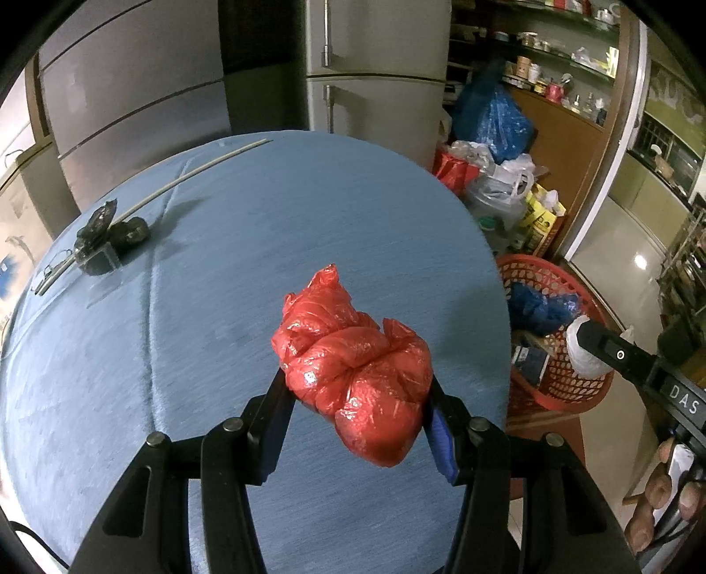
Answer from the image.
**Question:** Estimate the real-world distance between the blue-covered table located at <221, 287> and the crumpled red plastic bag located at <353, 371>.
**Answer:** Approximately 7.6 inches.

**Question:** what is distance of the crumpled red plastic bag located at <353, 371> to the camera
**Answer:** Approximately 3.6 inches.

**Question:** Determine the additional camera distance of the spot at pixel <531, 155> over the blue-covered table located at <221, 287>.
**Answer:** Approximately 29.2 inches.

**Question:** Can you see whether the spot at pixel <306, 430> or the spot at pixel <167, 303> is farther from the camera?
**Answer:** The spot at pixel <167, 303>.

**Question:** Find the depth of the spot at pixel <172, 136>.
**Answer:** Approximately 20.5 inches.

**Question:** Estimate how far from the lens the spot at pixel <192, 134> is.
**Answer:** Approximately 21.5 inches.

**Question:** the depth at the spot at pixel <375, 493>?
**Answer:** Approximately 5.3 inches.

